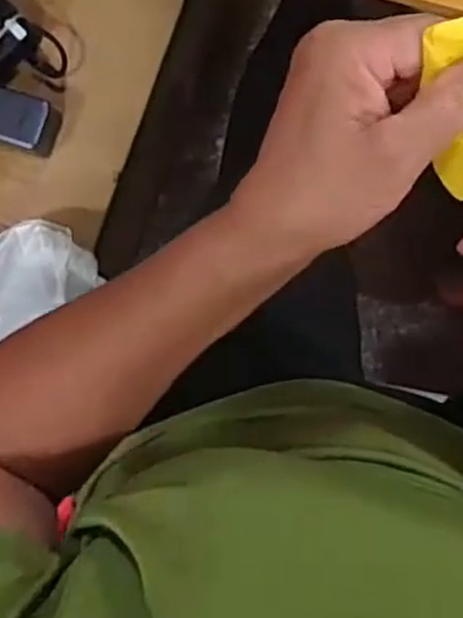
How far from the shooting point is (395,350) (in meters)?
0.940

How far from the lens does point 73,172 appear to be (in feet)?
2.560

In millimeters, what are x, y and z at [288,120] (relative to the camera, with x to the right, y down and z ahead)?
(21, -69, 266)

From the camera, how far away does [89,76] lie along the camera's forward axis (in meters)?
0.779

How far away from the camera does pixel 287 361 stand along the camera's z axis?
62.6 cm

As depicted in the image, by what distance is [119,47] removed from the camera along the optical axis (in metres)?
0.784

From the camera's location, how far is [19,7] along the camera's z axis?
2.539 ft

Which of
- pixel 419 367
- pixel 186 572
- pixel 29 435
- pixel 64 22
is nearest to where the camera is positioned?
pixel 186 572

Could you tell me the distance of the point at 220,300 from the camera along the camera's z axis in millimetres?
300

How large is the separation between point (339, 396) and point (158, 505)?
22.1 centimetres

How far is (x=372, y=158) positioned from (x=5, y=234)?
57.2cm

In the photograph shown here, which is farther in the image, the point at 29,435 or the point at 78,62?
the point at 78,62

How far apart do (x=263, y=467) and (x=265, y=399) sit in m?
0.184

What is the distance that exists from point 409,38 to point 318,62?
0.035 meters

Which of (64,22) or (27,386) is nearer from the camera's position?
(27,386)

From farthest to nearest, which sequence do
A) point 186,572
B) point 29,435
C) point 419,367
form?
1. point 419,367
2. point 29,435
3. point 186,572

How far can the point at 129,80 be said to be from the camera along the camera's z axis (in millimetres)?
787

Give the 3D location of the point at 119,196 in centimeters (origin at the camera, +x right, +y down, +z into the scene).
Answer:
(-12.1, -12.3, 80.0)

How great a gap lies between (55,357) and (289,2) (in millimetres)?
574

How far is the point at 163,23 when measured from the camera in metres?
0.786

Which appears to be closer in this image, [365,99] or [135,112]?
[365,99]

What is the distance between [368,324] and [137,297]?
66.2 cm

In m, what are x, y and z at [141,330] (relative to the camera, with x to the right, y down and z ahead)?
(-0.038, 0.008, 0.315)
